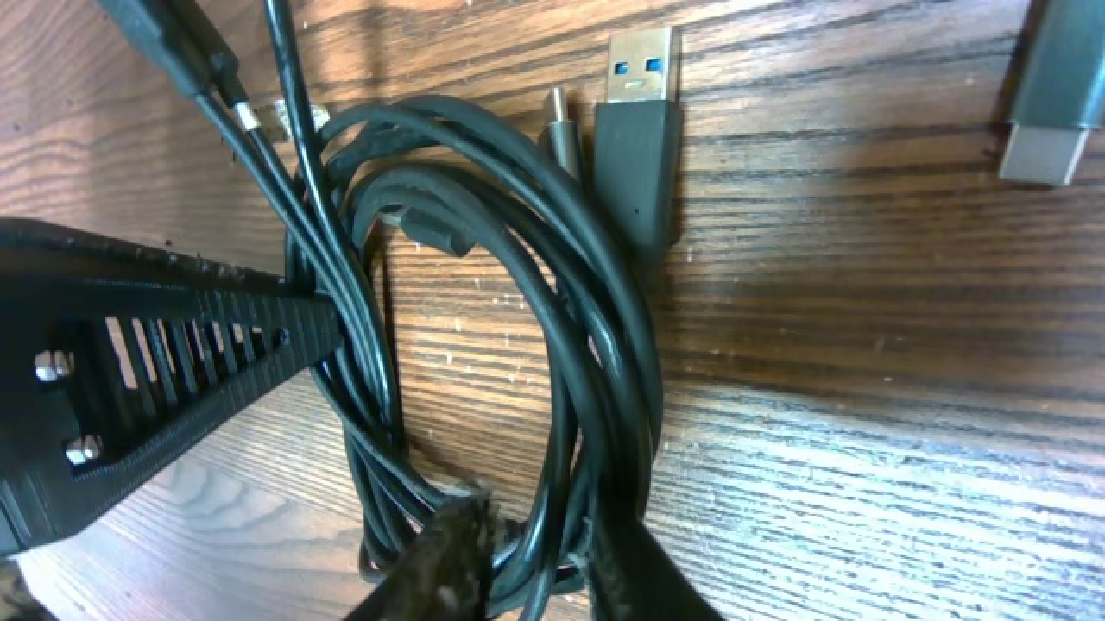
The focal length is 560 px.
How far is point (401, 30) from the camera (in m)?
0.129
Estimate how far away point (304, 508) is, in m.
0.218
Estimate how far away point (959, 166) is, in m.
0.082
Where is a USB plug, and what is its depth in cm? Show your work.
Pixel: (639, 118)
Edge pixels: (594, 146), (676, 151)
Span in the image = sqrt((676 - 594)**2 + (151 - 146)**2) = 82 px
Physical span ~ 1.5 cm
Depth = focal length * physical span / span in the image = 560 * 1.5 / 82 = 10.2 cm
